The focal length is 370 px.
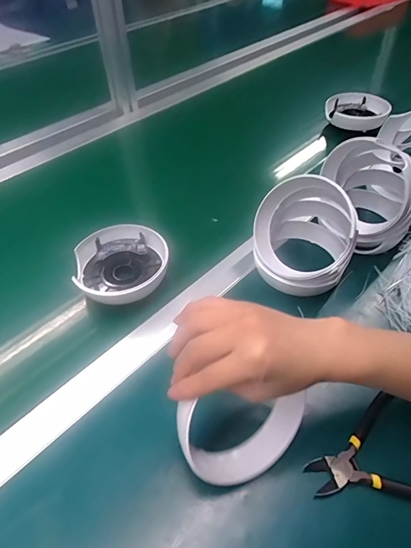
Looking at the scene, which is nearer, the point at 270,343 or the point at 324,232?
the point at 270,343

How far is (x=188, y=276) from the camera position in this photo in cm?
110.1

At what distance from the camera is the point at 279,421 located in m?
0.327

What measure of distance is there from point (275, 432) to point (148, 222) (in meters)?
0.818

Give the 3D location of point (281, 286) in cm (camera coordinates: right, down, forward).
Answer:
(9.2, 1.6, 44.8)

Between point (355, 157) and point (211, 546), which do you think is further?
point (355, 157)

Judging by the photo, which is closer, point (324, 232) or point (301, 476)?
point (301, 476)

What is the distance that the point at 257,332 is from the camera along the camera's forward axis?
241 mm

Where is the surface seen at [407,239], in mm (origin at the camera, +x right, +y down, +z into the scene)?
(280, -47, 511)

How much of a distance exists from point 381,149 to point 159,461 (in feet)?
1.452

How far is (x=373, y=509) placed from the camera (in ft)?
0.975

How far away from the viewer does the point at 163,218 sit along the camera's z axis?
3.403 feet

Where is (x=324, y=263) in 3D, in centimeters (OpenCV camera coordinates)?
(16.6, -1.5, 51.4)

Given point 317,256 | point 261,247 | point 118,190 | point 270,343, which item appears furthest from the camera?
point 118,190

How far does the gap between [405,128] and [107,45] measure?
0.566 m

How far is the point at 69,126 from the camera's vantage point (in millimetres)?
808

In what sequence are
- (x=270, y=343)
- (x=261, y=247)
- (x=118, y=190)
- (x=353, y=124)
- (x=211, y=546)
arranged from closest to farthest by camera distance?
(x=270, y=343) < (x=211, y=546) < (x=261, y=247) < (x=353, y=124) < (x=118, y=190)

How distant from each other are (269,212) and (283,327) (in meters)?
0.239

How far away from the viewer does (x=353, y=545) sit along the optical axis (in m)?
0.283

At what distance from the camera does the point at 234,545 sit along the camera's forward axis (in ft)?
0.946

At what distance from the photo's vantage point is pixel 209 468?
0.993ft

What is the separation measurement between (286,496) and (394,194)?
16.54 inches
